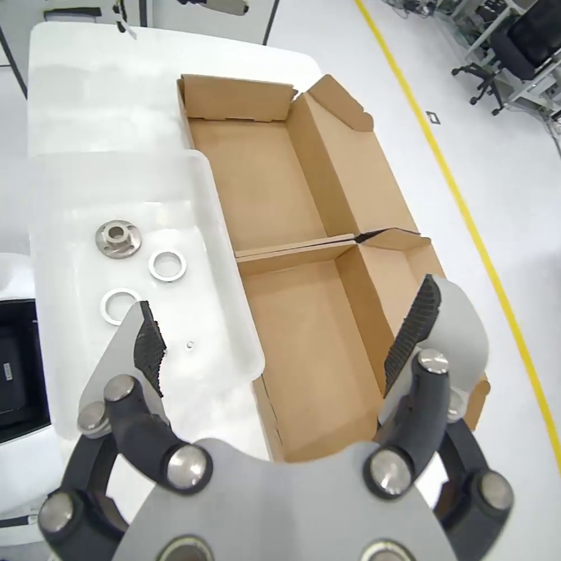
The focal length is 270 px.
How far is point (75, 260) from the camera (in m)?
0.350
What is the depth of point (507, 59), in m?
2.170
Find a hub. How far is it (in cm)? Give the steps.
Pixel: (117, 241)
Opposite edges: (109, 222), (127, 258)
Apparent size = sqrt((127 - 109)^2 + (258 - 222)^2) = 40 px
Actual size: about 5.2 cm
Distance = focal length * actual size / apparent size = 270 * 5.2 / 40 = 35.1 cm
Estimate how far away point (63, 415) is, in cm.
23.0
